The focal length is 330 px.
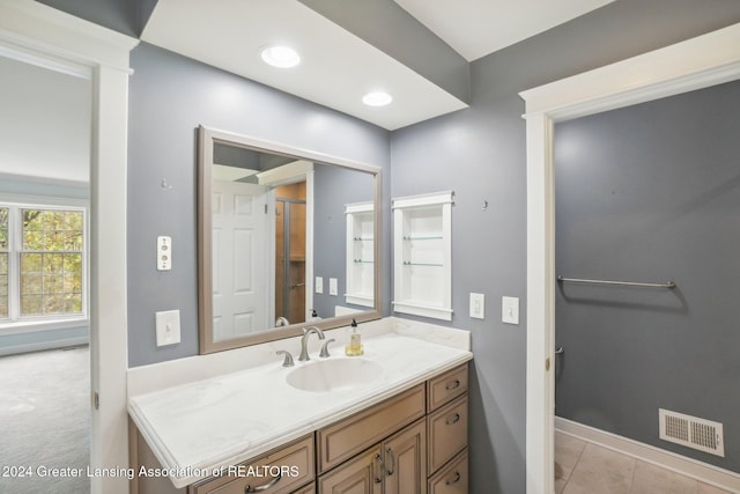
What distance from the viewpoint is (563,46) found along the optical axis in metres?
1.50

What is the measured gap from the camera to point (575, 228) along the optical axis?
2545 millimetres

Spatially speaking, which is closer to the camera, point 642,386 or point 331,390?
point 331,390

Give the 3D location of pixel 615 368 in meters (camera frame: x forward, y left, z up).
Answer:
(2.35, -1.76, -0.87)

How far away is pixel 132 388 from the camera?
1.19 meters

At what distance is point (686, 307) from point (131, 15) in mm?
3241

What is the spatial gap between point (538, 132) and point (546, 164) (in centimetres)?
16

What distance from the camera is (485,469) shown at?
1.75m

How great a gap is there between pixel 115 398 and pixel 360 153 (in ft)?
5.43

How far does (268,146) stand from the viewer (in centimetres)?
157

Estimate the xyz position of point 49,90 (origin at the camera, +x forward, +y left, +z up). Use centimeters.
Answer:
(210, 206, 100)

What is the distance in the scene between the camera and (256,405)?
1137mm

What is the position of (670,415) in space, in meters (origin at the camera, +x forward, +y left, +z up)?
(2.12, -1.94, -1.09)

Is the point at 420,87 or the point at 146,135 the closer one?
the point at 146,135

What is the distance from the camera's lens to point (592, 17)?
1413mm

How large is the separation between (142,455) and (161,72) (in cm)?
141

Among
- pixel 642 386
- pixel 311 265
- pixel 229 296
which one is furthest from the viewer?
pixel 642 386

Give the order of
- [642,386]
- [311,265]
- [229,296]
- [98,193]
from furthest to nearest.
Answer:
[642,386] → [311,265] → [229,296] → [98,193]

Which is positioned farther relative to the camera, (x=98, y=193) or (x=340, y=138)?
(x=340, y=138)

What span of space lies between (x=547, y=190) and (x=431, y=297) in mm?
896

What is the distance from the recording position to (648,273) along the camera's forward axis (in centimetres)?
223

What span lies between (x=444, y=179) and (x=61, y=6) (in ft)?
5.69

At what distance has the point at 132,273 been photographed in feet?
3.96
